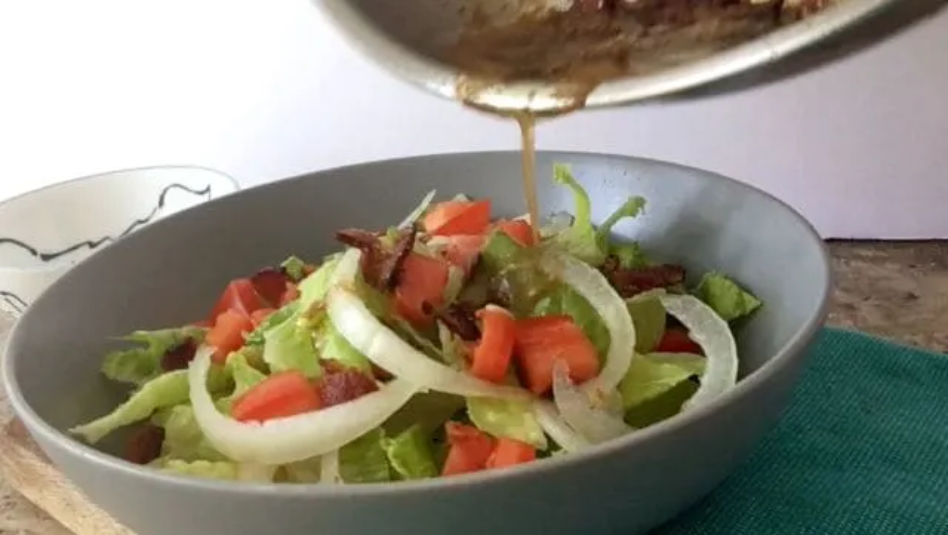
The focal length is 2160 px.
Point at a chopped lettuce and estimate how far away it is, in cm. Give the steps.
Pixel: (139, 405)
Opposite edges: (82, 436), (187, 378)
Size in the image = √((187 − 82)² + (436 − 378)²) = 120 px
Actual size ≈ 3.3 cm
Depth = focal length × actual size / size in the image = 2160 × 3.3 / 120 = 59.4 cm
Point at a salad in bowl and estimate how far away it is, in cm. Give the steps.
Pixel: (427, 350)
Opposite edges: (77, 427), (759, 303)
Size in the image = √((759 − 77)² + (427 − 303)²) = 693 px
Actual size ≈ 18.9 cm
Depth = focal length × actual size / size in the image = 2160 × 18.9 / 693 = 58.9 cm
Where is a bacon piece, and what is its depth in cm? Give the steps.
Pixel: (642, 277)
Opposite edges: (606, 277), (683, 277)
Size in the image = 683 − 606 = 77 px
Actual size ≈ 2.2 cm
Depth = focal length × actual size / size in the image = 2160 × 2.2 / 77 = 61.7 cm
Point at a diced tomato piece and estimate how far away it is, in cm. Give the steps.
Pixel: (276, 397)
Opposite edges: (231, 409), (314, 390)
Size in the image = √((314 − 231)² + (409 − 390)²) = 85 px
Actual size ≈ 2.2 cm
Depth = focal length × actual size / size in the image = 2160 × 2.2 / 85 = 55.9 cm
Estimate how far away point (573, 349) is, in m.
0.57
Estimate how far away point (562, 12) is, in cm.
59.8
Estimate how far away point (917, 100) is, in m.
0.72
